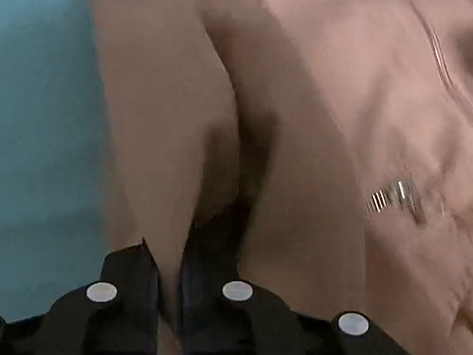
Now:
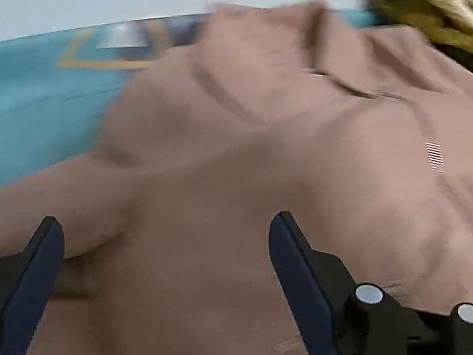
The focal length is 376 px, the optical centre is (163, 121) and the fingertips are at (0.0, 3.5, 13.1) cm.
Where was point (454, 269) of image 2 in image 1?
[471, 171]
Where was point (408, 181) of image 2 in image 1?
[415, 74]
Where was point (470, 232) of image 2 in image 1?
out of view
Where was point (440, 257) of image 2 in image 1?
[455, 157]
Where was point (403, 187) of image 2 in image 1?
[410, 78]
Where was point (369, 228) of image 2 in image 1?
[377, 114]
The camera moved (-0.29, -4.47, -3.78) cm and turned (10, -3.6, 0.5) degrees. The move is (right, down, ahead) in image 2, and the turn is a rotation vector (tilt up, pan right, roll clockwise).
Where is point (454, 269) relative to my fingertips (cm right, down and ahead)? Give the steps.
In image 1: (471, 171)
Lens distortion: too large to triangulate
Depth by eye ≈ 19.2 cm
Right of the camera ≈ 20.7 cm
Down from the camera ≈ 10.5 cm
From the fingertips = (right, down, depth) − fingertips = (20.7, 10.5, 19.2) − (0.0, 3.5, 13.1) = (20.7, 7.0, 6.1) cm
Between the fingers? no
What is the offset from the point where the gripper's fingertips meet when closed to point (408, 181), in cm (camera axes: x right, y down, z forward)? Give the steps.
In image 1: (415, 74)
Lens distortion: too large to triangulate
Depth by eye ≈ 25.4 cm
Right of the camera ≈ 19.8 cm
Down from the camera ≈ 4.9 cm
From the fingertips = (right, down, depth) − fingertips = (19.8, 4.9, 25.4) − (0.0, 3.5, 13.1) = (19.8, 1.4, 12.3) cm
Between the fingers? no
